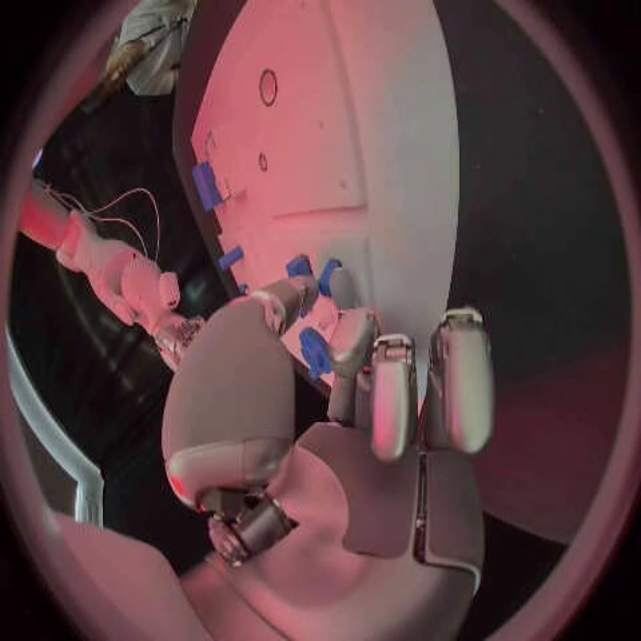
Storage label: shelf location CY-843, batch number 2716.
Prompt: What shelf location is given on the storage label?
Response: The shelf location is CY-843.

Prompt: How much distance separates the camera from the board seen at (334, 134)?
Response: About 7.8 cm.

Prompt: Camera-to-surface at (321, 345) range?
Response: About 21.8 cm.

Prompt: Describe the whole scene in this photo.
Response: A grey robotic hand with thick segmented fingers fills the lower part of a round, fisheye view. Beyond it is a pale surface with several blue pieces on it, lit partly in pink. Another robotic arm with thin wires reaches in from the left against a dark background.

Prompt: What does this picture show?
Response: It shows a robotic hand reaching toward blue pieces on a pale surface, with a second robotic arm at the left.

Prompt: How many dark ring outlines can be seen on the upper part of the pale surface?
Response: Two

